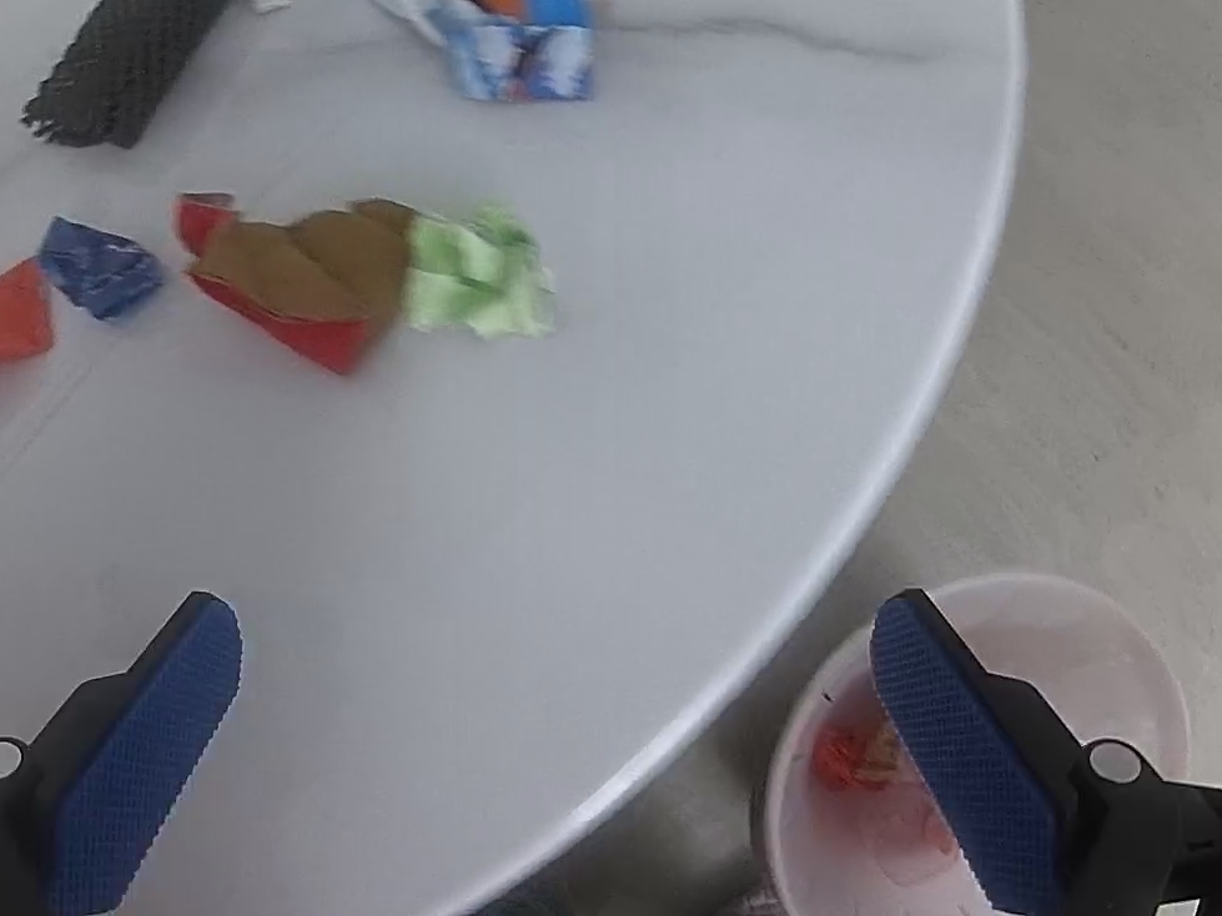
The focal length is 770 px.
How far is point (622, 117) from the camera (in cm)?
25.2
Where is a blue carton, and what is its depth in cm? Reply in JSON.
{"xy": [532, 13], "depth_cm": 23.8}
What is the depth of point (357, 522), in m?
0.22
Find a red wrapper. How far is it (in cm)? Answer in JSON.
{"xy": [301, 336], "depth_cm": 23.3}
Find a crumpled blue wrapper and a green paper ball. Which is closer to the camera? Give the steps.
Crumpled blue wrapper: pixel (99, 266), depth ≈ 26.9 cm
Green paper ball: pixel (481, 273), depth ≈ 21.6 cm
Compare the depths: 21.6 < 26.9
Closer: green paper ball
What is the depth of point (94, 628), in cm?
23.0
